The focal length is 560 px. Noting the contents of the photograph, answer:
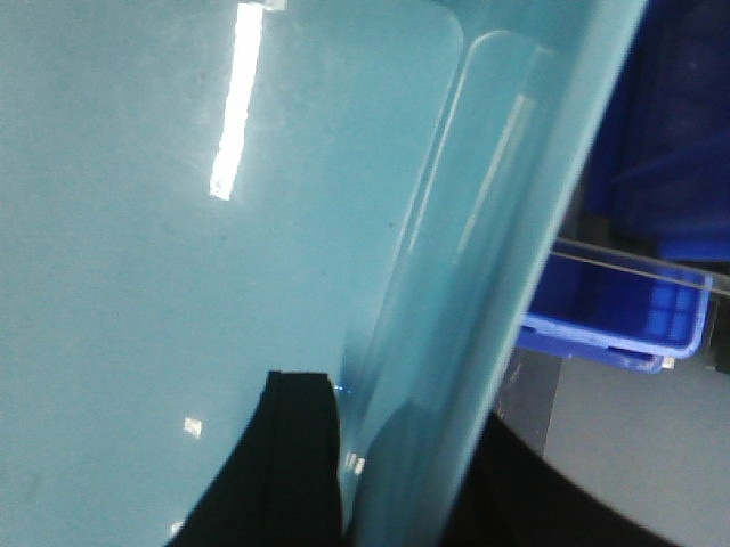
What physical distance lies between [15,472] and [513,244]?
7.84 inches

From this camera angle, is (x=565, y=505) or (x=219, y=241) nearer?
(x=565, y=505)

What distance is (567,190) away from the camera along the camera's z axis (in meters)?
0.085

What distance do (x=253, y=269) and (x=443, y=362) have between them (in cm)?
10.5

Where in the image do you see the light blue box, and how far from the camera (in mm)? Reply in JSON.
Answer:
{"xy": [147, 285], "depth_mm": 197}

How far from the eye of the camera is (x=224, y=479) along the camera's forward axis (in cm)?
7.7

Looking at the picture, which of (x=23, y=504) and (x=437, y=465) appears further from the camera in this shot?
(x=23, y=504)

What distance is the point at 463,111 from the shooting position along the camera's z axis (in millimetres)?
178

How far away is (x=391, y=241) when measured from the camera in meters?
0.195

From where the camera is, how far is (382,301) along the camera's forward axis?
19.4 centimetres

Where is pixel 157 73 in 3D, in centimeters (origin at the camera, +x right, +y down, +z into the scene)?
(-6.6, -5.8, 18.3)

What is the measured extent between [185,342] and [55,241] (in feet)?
0.180

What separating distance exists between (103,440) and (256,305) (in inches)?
2.82

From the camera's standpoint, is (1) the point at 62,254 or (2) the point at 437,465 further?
(1) the point at 62,254

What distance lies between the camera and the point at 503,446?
3.30 inches

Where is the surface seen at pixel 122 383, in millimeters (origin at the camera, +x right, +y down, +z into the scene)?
(-86, 46, 202)

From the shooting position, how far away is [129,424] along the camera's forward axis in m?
0.203

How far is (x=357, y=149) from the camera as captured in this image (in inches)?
7.53
